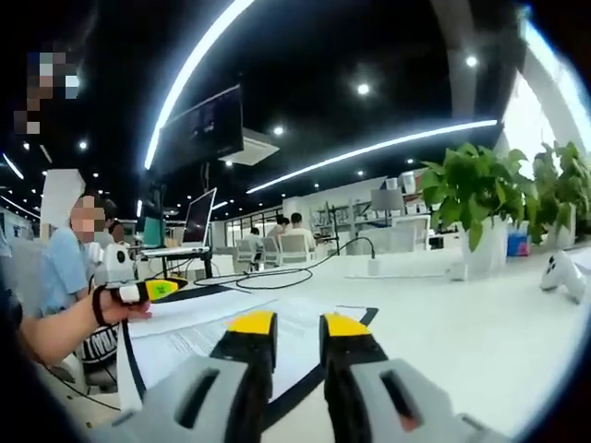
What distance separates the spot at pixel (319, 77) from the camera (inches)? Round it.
85 in
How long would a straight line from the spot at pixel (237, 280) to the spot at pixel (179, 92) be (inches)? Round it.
85 in
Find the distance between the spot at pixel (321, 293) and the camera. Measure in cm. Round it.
42 cm
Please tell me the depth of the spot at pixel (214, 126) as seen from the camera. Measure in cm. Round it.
74 cm
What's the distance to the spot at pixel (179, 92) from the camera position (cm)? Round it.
148 cm
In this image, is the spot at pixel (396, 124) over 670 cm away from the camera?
no
